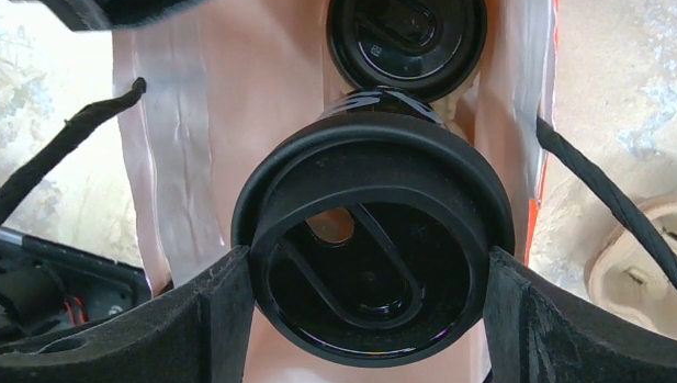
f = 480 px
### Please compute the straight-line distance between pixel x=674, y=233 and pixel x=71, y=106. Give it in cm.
They're about 54 centimeters apart.

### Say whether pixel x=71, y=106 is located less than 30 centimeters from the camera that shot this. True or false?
False

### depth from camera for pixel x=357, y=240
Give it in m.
Approximately 0.14 meters.

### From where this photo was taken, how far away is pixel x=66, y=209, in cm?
That's 50 centimeters.

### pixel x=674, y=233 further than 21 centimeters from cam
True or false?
True

